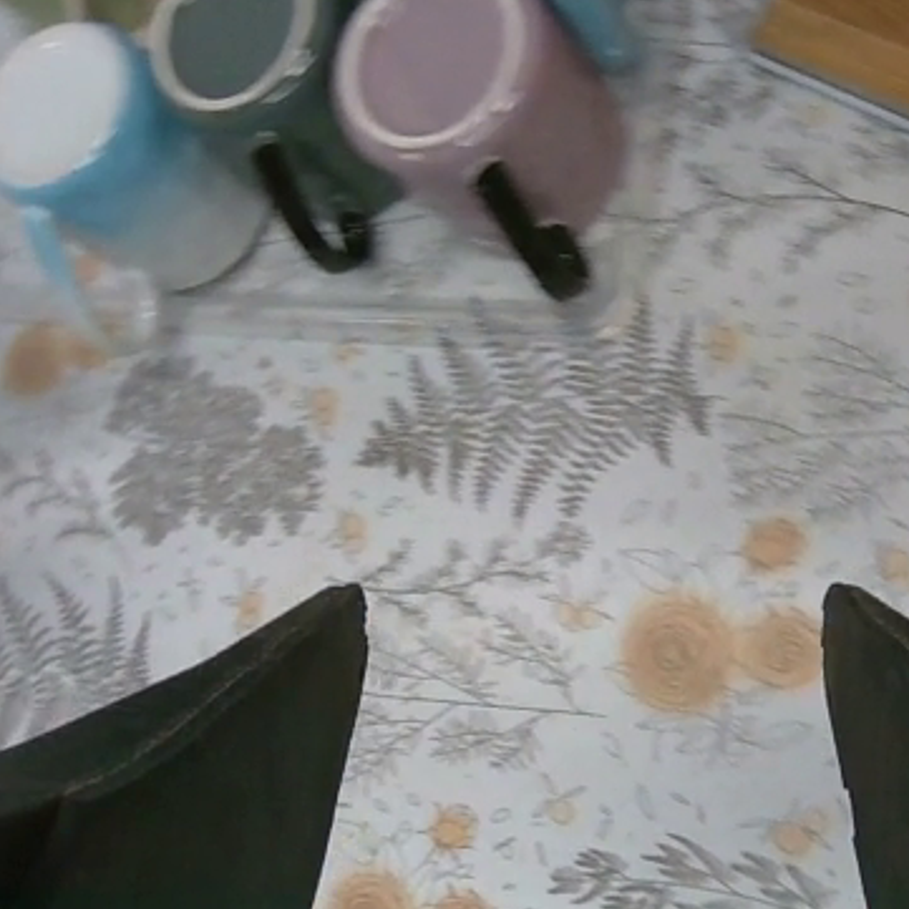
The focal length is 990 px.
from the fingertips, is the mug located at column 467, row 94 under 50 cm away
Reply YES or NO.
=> YES.
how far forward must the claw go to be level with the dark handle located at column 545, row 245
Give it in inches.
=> Approximately 8.4 in.
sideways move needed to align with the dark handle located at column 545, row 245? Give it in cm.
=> 1.9 cm left.
